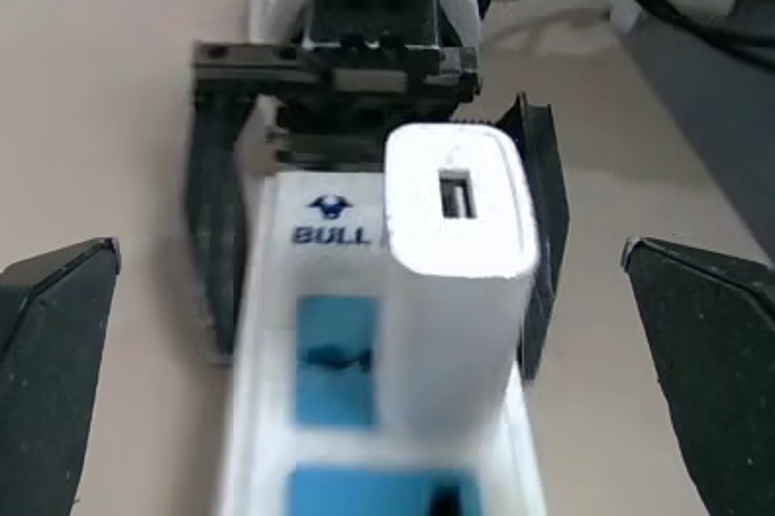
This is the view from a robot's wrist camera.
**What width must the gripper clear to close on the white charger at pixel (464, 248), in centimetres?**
2.3 centimetres

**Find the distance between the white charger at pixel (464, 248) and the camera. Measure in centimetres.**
12.3 centimetres

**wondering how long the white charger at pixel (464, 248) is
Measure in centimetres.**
5.7 centimetres

